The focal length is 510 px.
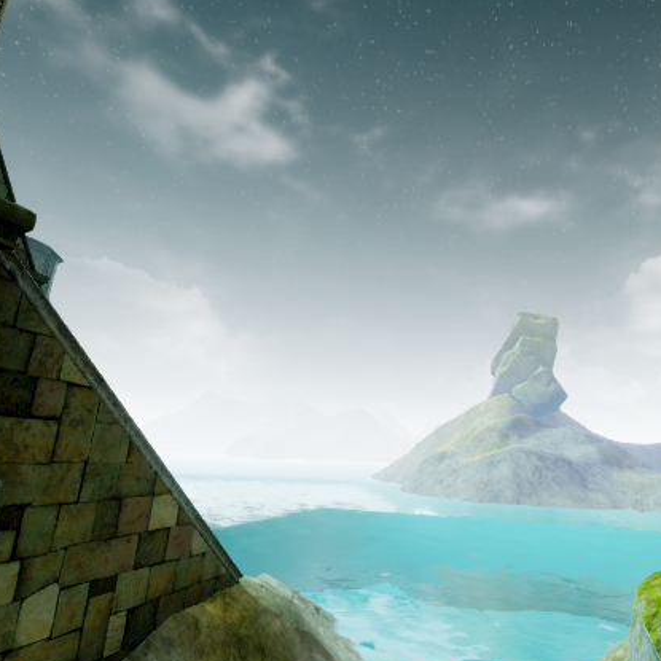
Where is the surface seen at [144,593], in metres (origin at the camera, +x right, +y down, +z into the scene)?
(-2.00, 2.92, 6.26)

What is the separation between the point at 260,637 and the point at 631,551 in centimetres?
3305

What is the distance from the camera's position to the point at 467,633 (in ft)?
36.6

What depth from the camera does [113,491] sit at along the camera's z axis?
5859mm

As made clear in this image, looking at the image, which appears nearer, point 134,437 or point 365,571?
point 134,437

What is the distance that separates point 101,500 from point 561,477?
43.4 m

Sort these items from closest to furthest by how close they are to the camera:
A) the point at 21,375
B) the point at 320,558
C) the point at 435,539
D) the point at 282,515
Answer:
the point at 21,375 → the point at 435,539 → the point at 320,558 → the point at 282,515

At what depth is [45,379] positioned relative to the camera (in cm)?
512

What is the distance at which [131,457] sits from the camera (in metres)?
6.08

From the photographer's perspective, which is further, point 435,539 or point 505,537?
point 435,539

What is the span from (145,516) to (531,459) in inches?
1689

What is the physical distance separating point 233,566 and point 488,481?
127ft

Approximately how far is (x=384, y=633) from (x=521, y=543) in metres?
27.0

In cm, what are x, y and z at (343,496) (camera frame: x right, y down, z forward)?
(242, 2193, 7001)

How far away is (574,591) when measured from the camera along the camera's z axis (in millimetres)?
29750

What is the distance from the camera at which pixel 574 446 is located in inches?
1873

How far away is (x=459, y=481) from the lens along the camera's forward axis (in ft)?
146

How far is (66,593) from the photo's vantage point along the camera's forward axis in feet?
17.5

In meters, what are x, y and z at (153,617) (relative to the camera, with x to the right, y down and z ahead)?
(-1.94, 3.26, 6.40)

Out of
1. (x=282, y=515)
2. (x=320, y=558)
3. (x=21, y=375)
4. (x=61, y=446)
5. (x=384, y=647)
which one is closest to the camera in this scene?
(x=21, y=375)

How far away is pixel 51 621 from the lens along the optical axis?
5215 millimetres

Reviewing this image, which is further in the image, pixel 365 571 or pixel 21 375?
pixel 365 571

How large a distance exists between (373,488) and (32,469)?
6602 cm
